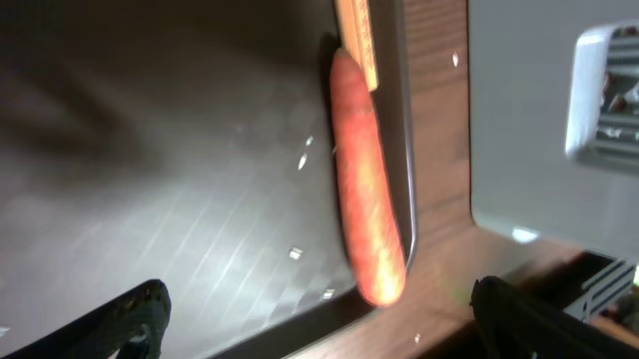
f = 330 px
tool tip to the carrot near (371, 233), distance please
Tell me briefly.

Distance from the fingertips to the carrot: 7.3 cm.

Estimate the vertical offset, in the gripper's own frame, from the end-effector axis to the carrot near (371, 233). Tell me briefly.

Go 2.4 cm down.

